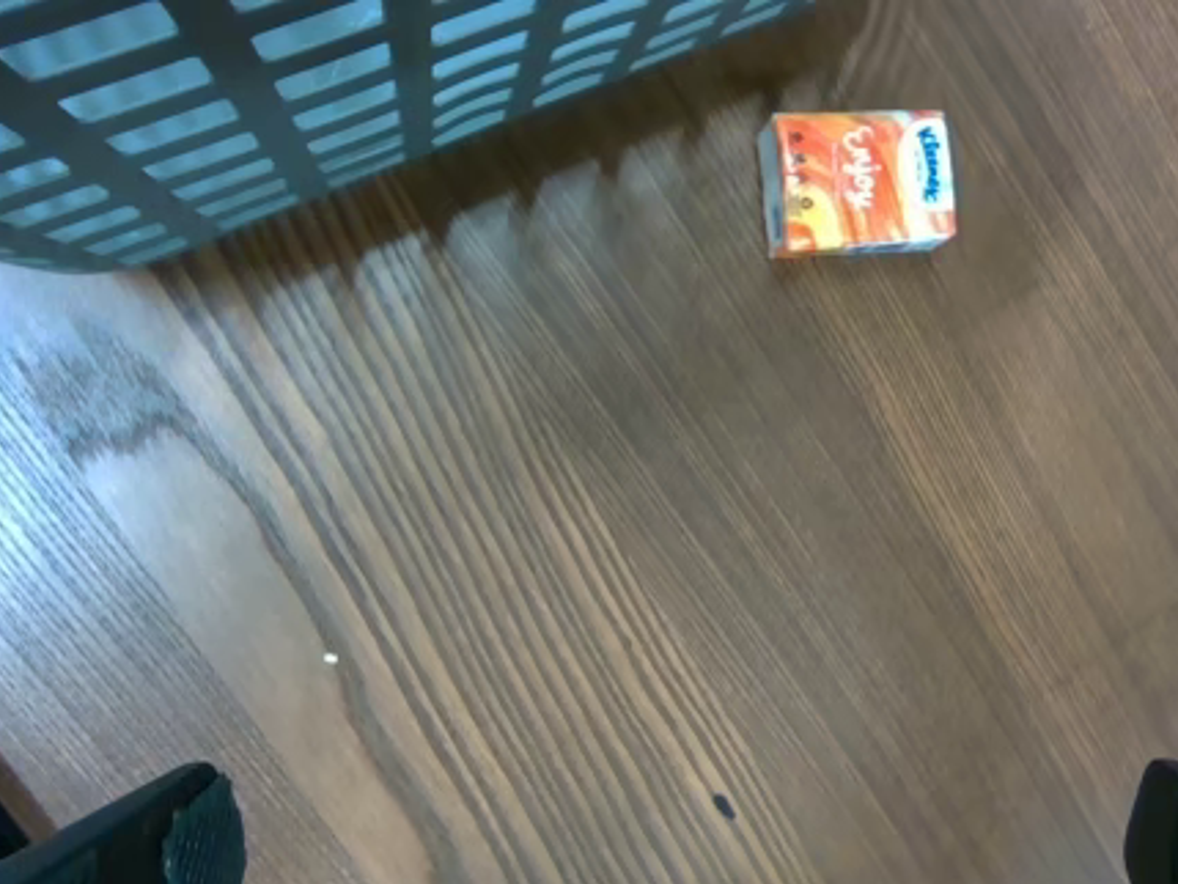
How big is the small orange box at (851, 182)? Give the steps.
Real span ≈ 7.7 cm
Opposite edges: (763, 186), (952, 178)
Span in pixels = √((952 - 763)² + (186 - 178)²) = 189 px
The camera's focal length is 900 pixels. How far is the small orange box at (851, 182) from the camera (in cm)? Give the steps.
Depth = focal length · real span / span in pixels = 900 · 7.7 / 189 = 36.7 cm
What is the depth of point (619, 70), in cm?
30.1
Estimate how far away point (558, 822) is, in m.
0.352
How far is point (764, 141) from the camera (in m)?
0.350
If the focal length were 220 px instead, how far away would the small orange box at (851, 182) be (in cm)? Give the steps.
Depth = focal length · real span / span in pixels = 220 · 7.7 / 189 = 9.0 cm
